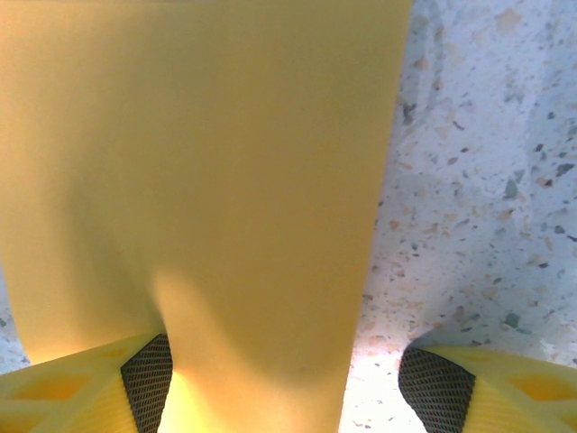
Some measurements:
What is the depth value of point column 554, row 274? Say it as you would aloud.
Seven centimetres

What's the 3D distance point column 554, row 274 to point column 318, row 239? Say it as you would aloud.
Five centimetres

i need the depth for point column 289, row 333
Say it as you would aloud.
Eight centimetres

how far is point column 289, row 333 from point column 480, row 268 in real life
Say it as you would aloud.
Four centimetres

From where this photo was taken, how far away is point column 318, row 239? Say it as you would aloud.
Seven centimetres

